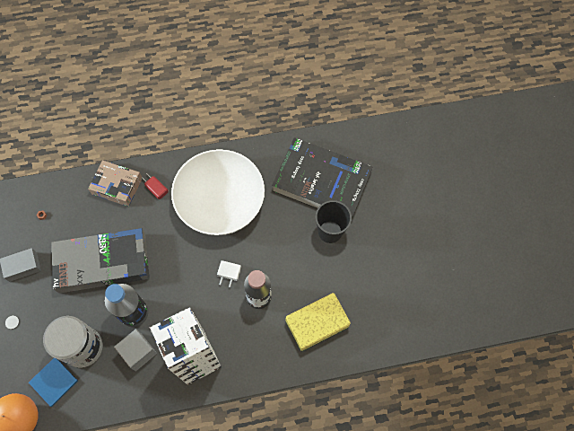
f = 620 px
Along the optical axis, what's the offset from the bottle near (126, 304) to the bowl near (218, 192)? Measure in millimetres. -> Approx. 206 mm.
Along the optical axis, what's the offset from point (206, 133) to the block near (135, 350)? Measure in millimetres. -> Approx. -1249 mm.
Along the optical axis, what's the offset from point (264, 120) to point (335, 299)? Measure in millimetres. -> Approx. -1219 mm.
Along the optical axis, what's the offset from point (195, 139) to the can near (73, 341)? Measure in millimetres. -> Approx. -1294 mm.
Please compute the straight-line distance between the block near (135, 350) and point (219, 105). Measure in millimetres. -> Approx. 1456 mm.
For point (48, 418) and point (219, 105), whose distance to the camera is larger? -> Point (219, 105).
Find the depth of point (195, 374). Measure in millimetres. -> Approx. 1079 mm.
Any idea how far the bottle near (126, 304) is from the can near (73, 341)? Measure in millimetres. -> Approx. 106 mm.
